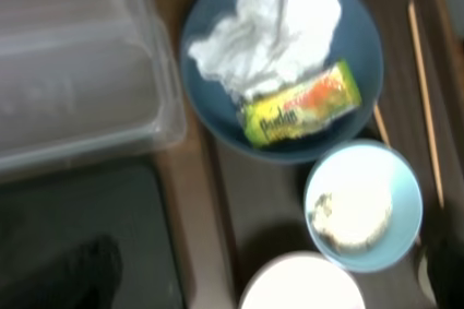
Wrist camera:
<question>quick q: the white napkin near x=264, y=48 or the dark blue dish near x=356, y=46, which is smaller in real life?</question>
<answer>The white napkin</answer>
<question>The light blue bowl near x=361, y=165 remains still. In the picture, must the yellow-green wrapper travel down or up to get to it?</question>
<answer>Down</answer>
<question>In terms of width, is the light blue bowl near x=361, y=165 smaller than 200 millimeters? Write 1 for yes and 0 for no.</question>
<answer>1</answer>
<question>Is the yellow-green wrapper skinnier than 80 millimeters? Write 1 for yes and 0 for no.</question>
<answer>1</answer>
